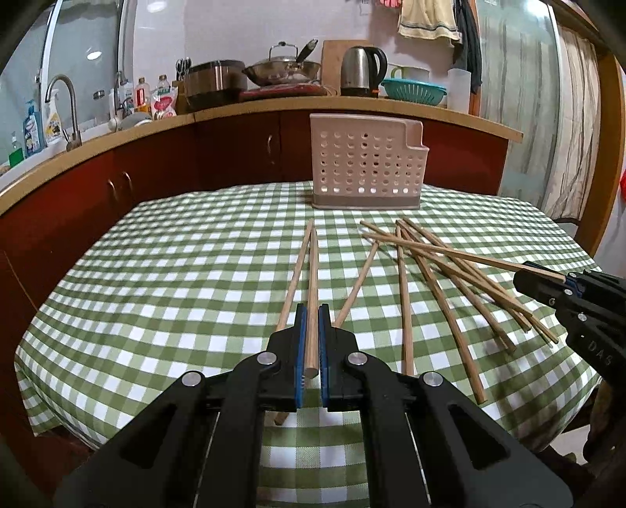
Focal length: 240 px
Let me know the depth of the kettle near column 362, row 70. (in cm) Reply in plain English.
The kettle near column 362, row 70 has a depth from the camera of 68.0 centimeters.

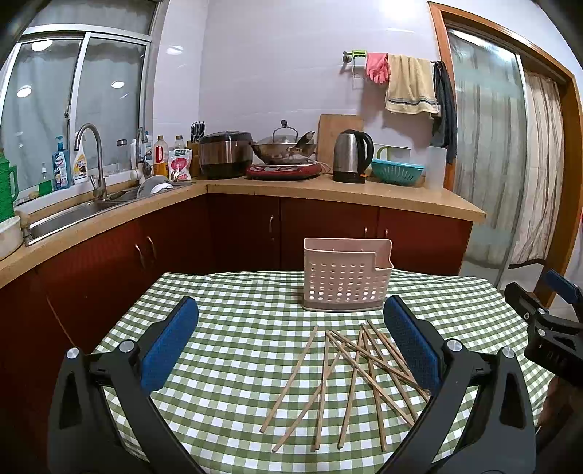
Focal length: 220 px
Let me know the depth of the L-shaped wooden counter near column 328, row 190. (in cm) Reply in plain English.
The L-shaped wooden counter near column 328, row 190 has a depth from the camera of 76.1 centimeters.

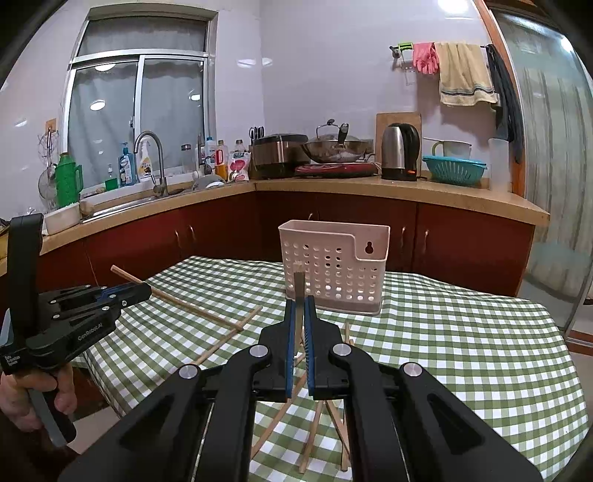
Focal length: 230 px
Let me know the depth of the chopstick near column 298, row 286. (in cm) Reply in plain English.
The chopstick near column 298, row 286 has a depth from the camera of 11.5 centimeters.

